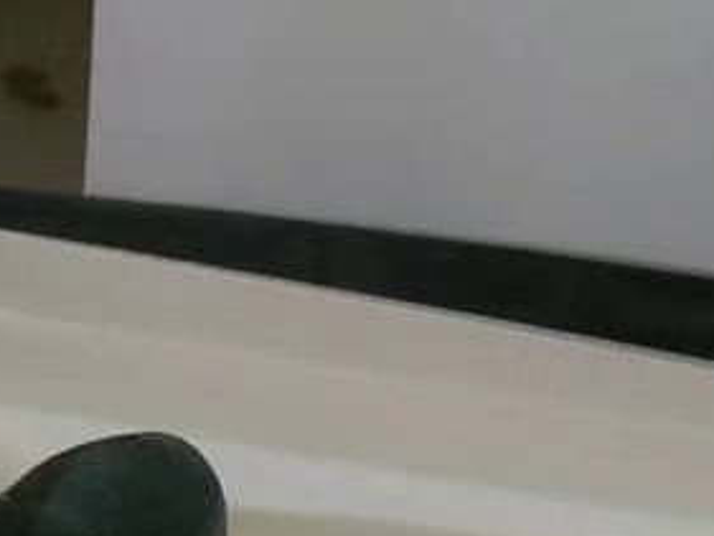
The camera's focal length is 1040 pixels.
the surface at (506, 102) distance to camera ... 45.5 centimeters.
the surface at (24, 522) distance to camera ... 7.2 centimeters.
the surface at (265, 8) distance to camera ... 42.7 centimeters.
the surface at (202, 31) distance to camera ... 42.5 centimeters.
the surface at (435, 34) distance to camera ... 44.0 centimeters.
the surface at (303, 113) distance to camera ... 44.4 centimeters.
